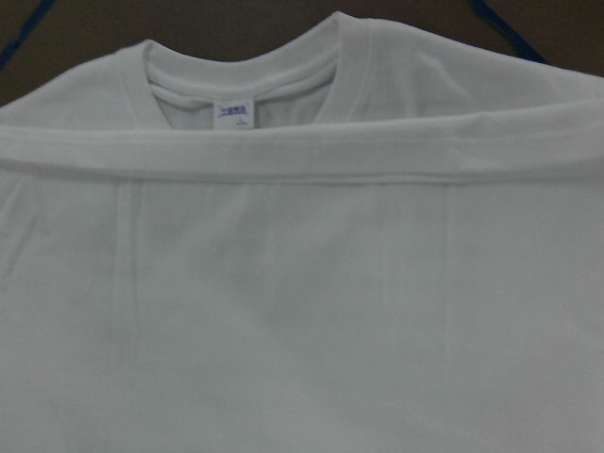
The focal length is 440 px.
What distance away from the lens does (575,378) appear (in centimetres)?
27.7

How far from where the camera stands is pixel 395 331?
0.988 feet

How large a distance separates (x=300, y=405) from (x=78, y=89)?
11.70 inches

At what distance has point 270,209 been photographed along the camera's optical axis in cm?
32.0

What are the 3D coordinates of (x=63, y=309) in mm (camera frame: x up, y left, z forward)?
(-68, 193, 352)

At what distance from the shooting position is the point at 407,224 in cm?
30.0

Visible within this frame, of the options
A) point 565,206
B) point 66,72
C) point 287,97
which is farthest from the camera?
point 66,72

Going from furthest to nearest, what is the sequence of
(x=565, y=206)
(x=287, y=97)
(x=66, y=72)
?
(x=66, y=72) → (x=287, y=97) → (x=565, y=206)

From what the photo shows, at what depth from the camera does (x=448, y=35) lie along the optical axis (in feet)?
0.967

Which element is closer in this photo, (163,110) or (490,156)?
(490,156)

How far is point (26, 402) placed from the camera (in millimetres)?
361

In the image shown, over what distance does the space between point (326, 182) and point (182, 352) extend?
16.7 centimetres

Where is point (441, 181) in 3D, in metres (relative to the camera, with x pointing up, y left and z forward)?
(0.029, -0.093, 0.295)

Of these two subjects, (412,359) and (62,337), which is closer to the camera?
(412,359)

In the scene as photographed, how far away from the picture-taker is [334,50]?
309 millimetres

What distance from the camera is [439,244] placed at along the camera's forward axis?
296 millimetres

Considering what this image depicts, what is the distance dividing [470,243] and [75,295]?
0.992 ft

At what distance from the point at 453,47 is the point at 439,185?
93 millimetres

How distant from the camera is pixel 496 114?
0.289 m

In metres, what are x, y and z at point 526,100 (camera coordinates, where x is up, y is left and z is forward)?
(0.082, -0.146, 0.285)

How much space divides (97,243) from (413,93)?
10.43 inches

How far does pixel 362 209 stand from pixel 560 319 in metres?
0.145
